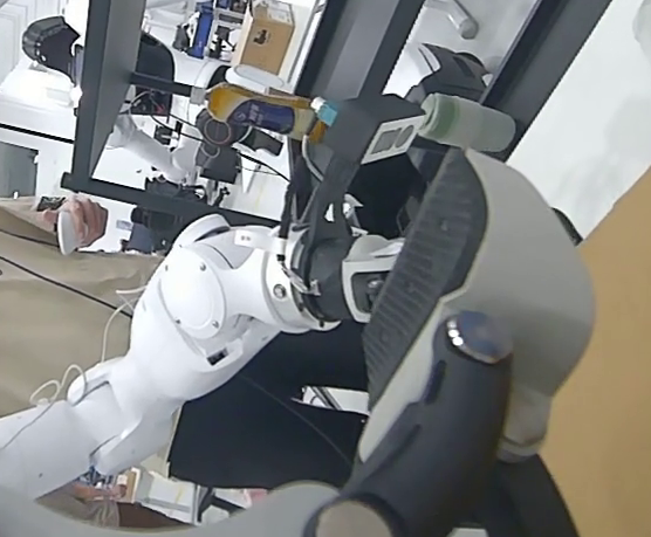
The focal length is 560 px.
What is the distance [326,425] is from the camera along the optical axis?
99.9 centimetres

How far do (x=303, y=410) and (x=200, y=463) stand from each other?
180 mm

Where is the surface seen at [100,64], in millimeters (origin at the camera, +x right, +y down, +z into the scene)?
(-260, -225, 609)

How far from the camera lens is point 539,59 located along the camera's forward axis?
98.9 centimetres

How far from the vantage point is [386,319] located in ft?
0.325

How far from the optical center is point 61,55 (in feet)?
4.685

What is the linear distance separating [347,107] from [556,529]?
0.295 meters

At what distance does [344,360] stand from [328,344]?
3.9cm

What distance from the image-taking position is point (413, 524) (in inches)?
2.72

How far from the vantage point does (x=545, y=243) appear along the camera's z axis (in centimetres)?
8.8

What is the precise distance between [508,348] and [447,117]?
0.919 m

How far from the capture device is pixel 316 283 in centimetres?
39.2

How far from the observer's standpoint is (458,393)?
0.076 metres

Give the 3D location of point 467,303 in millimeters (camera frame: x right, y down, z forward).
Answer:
(18, 5, 83)

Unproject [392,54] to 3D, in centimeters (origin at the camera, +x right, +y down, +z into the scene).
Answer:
(7.8, -22.6, 62.8)

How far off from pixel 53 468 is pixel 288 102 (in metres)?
0.537

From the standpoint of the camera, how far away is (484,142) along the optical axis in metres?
0.994

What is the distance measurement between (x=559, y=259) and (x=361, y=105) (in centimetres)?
28.0
